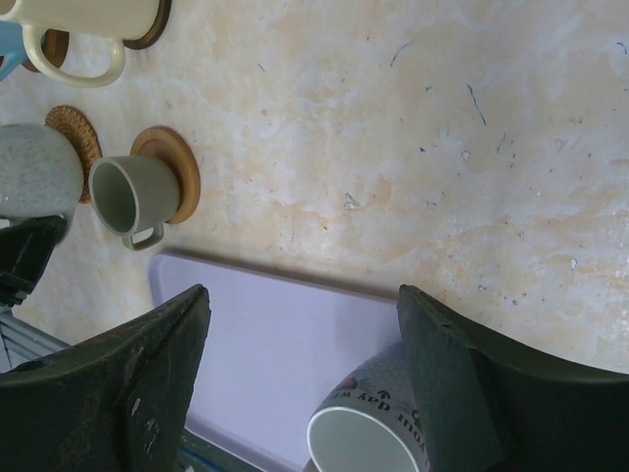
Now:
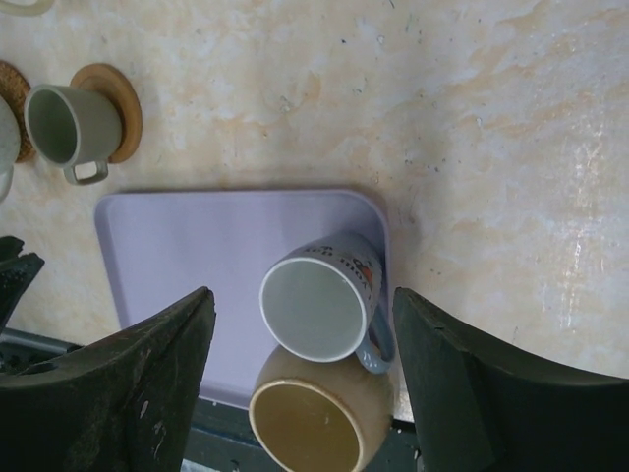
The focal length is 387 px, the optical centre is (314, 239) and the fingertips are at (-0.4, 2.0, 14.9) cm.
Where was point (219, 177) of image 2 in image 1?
[273, 258]
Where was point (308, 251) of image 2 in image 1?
[363, 398]
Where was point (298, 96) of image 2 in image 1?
[364, 196]
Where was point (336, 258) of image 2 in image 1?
[394, 414]
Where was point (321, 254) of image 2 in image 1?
[378, 407]
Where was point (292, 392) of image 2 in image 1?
out of view
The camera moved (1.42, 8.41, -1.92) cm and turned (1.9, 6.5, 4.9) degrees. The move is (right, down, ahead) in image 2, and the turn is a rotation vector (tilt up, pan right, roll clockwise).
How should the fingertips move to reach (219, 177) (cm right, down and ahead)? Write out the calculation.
Match in image 1: (273, 258)
Lens distortion: small
Corrected for the turn = (273, 258) rotated by (-1.9, -6.5, -4.9) degrees = (230, 277)
Disparity in y = 277 - 177 = 100 px
Pixels from centre = 277 - 239 = 38 px
Depth = (focal length × move down - pixels from centre × move ahead) / disparity = (387 × 8.41 - 38 × (-1.92)) / 100 = (3254.67 - (-72.96)) / 100 = 3327.63 / 100 = 33.3 cm
Right of the camera = (x - centre x) × depth / focal length = (219 - 314) × 33.3 / 387 = -8.2 cm
Down from the camera = (y - centre y) × depth / focal length = (177 - 239) × 33.3 / 387 = -5.3 cm
From the fingertips = (right, down, depth) - fingertips = (-8.2, -5.3, 33.3) - (-0.4, 2.0, 14.9) = (-7.8, -7.3, 18.4) cm
Would the fingertips close on that exact spot? no
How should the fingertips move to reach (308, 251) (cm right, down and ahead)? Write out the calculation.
Match in image 1: (363, 398)
Lens distortion: small
Corrected for the turn = (363, 398) rotated by (-1.9, -6.5, -4.9) degrees = (333, 409)
Disparity in y = 409 - 251 = 158 px
Pixels from centre = 409 - 239 = 170 px
Depth = (focal length × move down - pixels from centre × move ahead) / disparity = (387 × 8.41 - 170 × (-1.92)) / 158 = (3254.67 - (-326.4)) / 158 = 3581.07 / 158 = 22.7 cm
Right of the camera = (x - centre x) × depth / focal length = (308 - 314) × 22.7 / 387 = -0.4 cm
Down from the camera = (y - centre y) × depth / focal length = (251 - 239) × 22.7 / 387 = 0.7 cm
From the fingertips = (right, down, depth) - fingertips = (-0.4, 0.7, 22.7) - (-0.4, 2.0, 14.9) = (0.0, -1.3, 7.8) cm
Would the fingertips close on that exact spot? no
